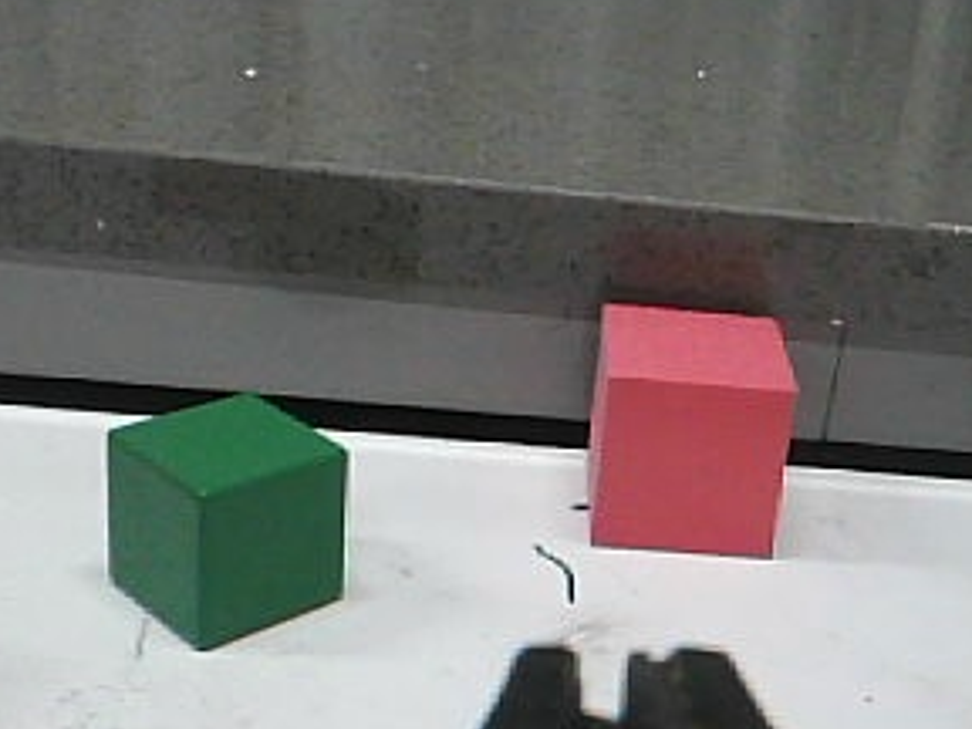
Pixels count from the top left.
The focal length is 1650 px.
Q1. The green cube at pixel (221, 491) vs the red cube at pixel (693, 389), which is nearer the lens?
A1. the green cube

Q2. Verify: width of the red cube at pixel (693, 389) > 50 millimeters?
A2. yes

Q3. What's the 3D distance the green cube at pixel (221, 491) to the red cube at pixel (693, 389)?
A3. 15 centimeters

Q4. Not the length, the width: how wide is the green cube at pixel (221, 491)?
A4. 6 centimeters

